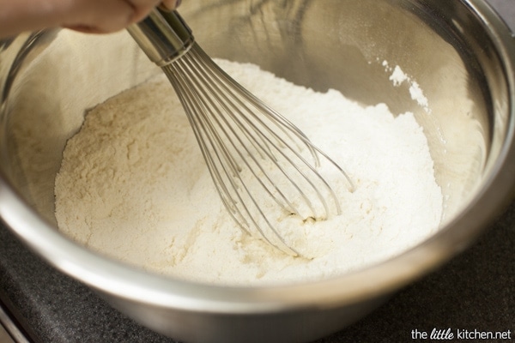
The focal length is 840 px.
### how long the dry ingredient mixture is?
19.7 cm.

### Does the whisk handle at x=162, y=36 surpass 6 cm in width? Reply YES or NO.
NO.

### Tell me how far into the scene the dry ingredient mixture sits, measured from the camera.
43.2 cm.

